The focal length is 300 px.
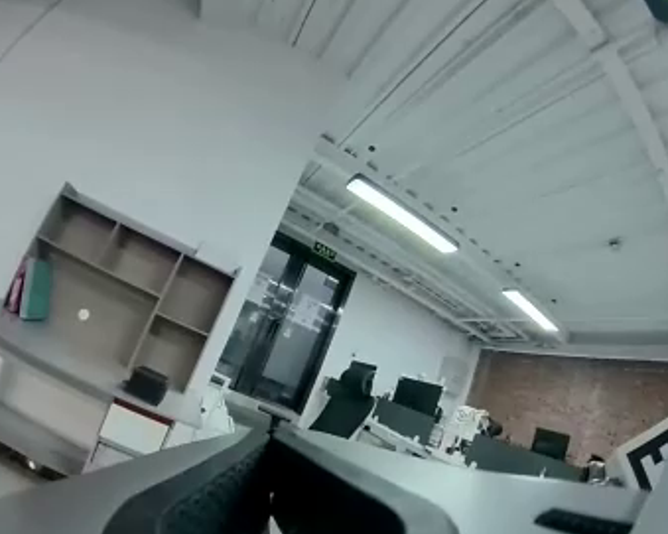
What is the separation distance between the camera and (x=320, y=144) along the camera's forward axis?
2616mm

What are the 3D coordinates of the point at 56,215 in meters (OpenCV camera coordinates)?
(-1.175, -0.250, 0.931)

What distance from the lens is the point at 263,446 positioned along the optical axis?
0.09 meters

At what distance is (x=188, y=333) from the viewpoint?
1198mm

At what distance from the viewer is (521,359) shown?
4880 mm

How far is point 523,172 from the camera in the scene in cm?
227.2

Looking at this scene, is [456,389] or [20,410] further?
[456,389]

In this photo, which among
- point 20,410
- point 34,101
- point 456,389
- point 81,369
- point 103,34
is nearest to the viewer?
point 81,369

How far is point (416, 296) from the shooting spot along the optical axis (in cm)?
484.1

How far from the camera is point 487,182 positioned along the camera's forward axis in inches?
99.28

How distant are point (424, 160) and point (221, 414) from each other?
8.287 feet

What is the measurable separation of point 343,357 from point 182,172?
3.71 m

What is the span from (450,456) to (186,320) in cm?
217.8

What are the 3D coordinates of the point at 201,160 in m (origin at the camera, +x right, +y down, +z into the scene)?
(-0.645, -0.552, 1.363)

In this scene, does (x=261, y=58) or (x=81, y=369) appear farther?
(x=261, y=58)

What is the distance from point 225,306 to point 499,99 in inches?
84.21

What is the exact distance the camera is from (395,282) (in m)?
4.72

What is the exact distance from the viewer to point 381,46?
172.6 centimetres

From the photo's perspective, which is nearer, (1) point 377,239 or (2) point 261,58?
(2) point 261,58

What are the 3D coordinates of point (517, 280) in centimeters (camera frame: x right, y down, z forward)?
(239.3, 15.1, 373.7)

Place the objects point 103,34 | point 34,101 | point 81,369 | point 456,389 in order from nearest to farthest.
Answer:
1. point 81,369
2. point 34,101
3. point 103,34
4. point 456,389

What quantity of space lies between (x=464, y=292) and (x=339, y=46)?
11.836 ft

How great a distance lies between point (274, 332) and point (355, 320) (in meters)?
1.26
